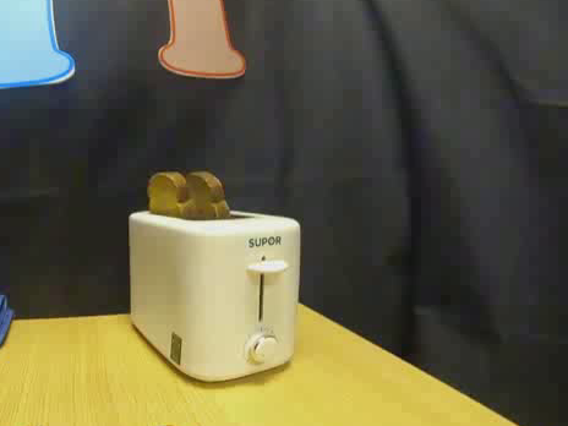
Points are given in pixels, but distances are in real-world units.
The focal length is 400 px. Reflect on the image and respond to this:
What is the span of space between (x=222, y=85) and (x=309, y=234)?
29.7 centimetres

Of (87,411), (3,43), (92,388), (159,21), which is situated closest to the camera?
(87,411)

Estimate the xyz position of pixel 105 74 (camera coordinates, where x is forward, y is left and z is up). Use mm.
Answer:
(488, 228, 234)

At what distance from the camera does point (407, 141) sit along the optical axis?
59.8 cm

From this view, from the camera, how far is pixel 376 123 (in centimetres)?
62.2

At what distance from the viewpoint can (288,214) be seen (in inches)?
25.60

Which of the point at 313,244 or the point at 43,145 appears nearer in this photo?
the point at 43,145

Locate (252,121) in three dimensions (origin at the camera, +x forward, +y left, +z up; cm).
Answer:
(62.1, 4.0, 16.4)

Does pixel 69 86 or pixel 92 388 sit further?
pixel 69 86

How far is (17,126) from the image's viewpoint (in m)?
0.422

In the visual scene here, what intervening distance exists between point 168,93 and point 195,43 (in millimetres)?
115

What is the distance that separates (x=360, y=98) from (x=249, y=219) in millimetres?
390

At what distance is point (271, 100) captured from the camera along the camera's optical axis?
63.8 centimetres

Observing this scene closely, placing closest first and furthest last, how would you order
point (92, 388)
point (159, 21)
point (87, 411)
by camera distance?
point (87, 411) < point (92, 388) < point (159, 21)

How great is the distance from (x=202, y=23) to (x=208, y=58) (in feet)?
0.242

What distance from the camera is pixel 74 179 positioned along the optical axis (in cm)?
47.1

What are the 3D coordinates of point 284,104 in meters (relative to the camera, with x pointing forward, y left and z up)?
(0.650, -0.016, 0.204)

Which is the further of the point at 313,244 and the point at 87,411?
the point at 313,244

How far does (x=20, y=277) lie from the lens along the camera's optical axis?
43.5 cm

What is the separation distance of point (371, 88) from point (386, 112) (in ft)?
0.167

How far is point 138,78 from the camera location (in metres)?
0.516

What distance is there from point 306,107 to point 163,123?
0.249 metres

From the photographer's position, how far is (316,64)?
65.2 centimetres
